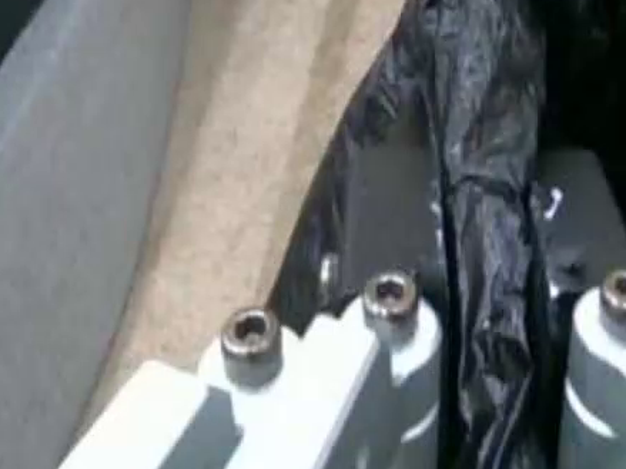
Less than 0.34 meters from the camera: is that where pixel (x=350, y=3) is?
no

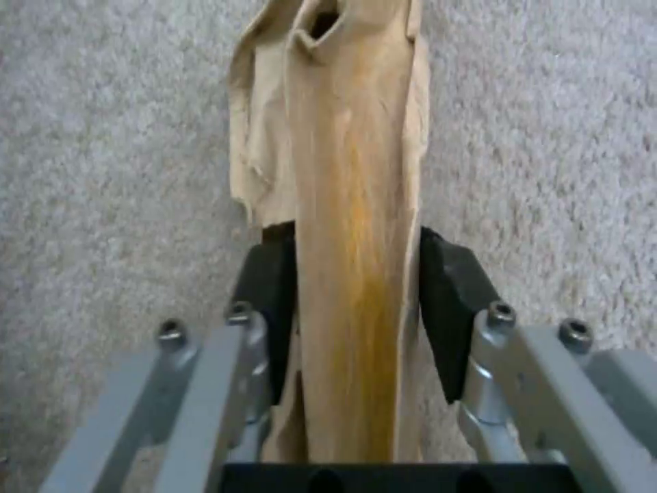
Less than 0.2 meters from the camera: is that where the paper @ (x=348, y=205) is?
yes

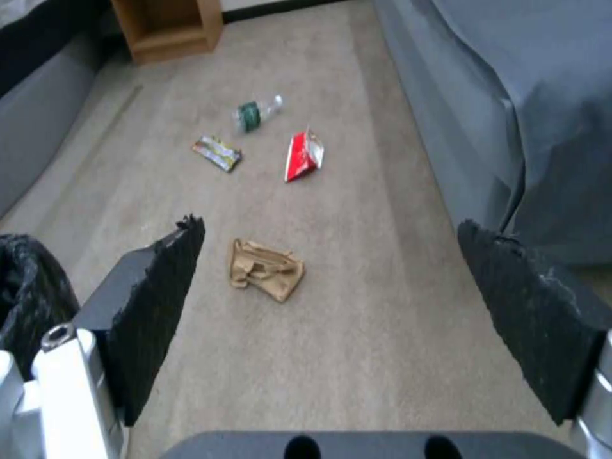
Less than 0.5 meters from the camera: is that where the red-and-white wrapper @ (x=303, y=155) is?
no

